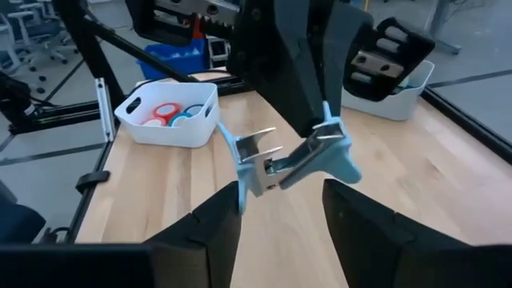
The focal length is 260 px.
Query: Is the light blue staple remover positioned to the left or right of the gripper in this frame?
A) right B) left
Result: A
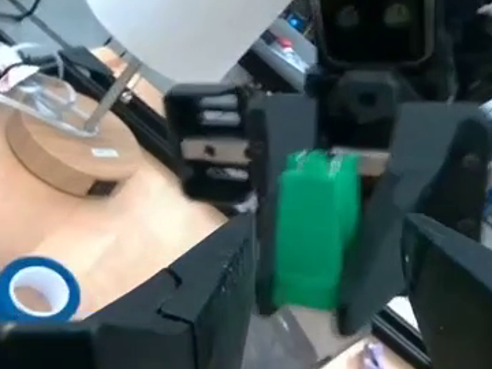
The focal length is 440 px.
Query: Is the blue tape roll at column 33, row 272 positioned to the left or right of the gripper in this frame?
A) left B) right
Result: A
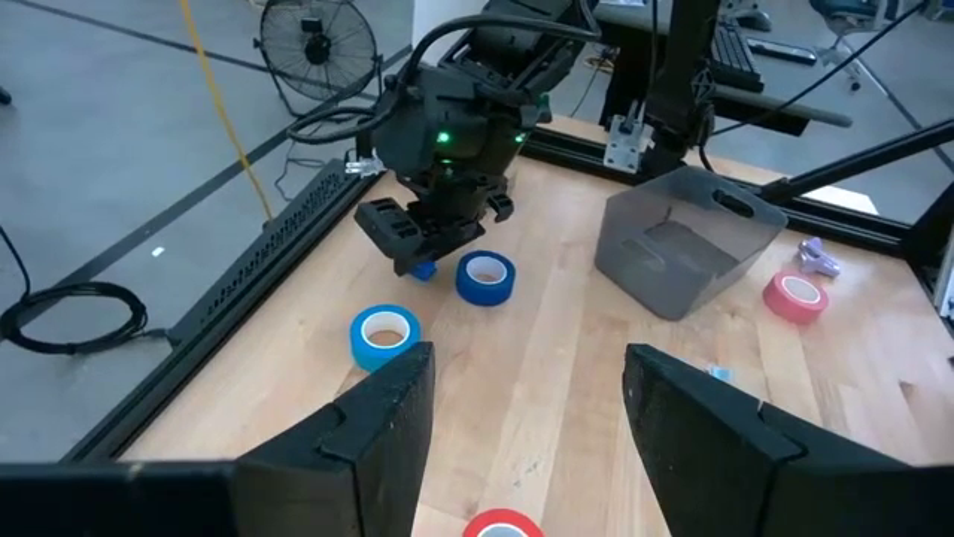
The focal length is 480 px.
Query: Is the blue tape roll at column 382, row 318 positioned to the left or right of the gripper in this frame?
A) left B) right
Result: A
